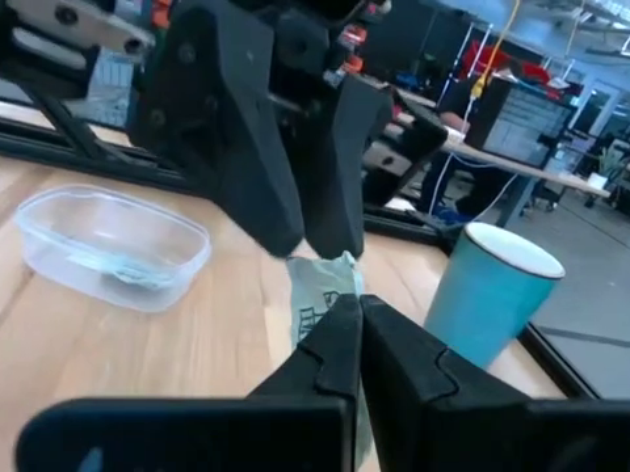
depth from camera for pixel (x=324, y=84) 182 millimetres
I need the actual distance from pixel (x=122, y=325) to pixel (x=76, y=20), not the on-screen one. 234 millimetres
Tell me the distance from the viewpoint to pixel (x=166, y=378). 288 millimetres
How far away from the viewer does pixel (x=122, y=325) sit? 316 millimetres
